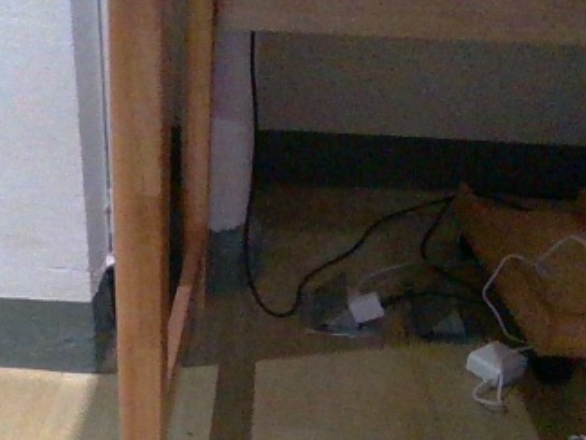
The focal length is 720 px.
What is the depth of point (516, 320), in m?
1.010
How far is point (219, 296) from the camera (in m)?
1.123
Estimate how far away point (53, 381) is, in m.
0.936
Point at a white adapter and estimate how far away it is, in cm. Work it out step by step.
Position in the image: (493, 363)
Edges: (473, 351), (518, 377)
Size in pixels = √((518 - 473)² + (377 - 351)²) = 52 px
Real size ≈ 6.6 cm
Depth = focal length · real size / size in pixels = 720 · 6.6 / 52 = 91.4 cm
